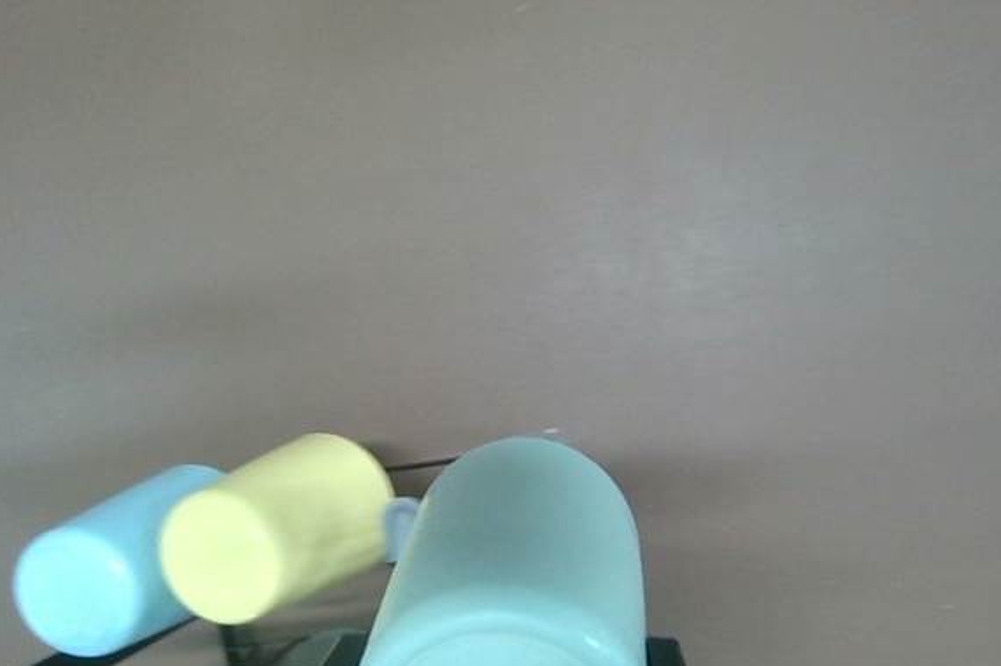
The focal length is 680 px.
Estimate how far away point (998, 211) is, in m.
0.377
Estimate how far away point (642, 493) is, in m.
0.414
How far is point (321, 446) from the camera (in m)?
0.333
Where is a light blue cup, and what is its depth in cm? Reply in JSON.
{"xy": [92, 595], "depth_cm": 27.6}
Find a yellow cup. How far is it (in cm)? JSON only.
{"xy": [291, 524], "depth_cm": 28.2}
